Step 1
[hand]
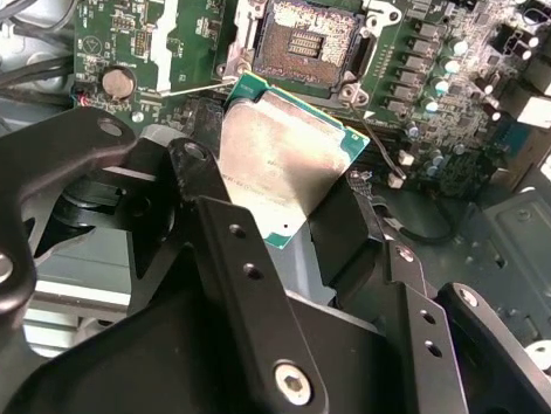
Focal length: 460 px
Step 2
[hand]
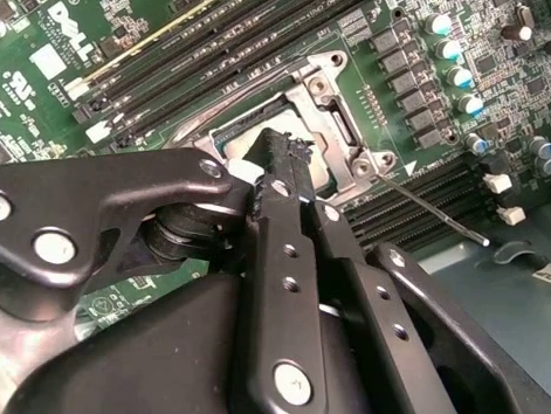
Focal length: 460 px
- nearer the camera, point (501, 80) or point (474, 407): point (474, 407)
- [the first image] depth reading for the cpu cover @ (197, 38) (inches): 11.1
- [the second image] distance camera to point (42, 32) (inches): 7.8
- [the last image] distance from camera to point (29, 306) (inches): 2.6
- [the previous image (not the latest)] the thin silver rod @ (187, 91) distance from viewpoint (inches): 11.9
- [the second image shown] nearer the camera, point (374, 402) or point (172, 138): point (374, 402)
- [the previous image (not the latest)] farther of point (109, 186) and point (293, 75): point (293, 75)
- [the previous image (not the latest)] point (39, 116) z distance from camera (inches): 12.3
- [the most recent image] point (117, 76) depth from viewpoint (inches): 8.1
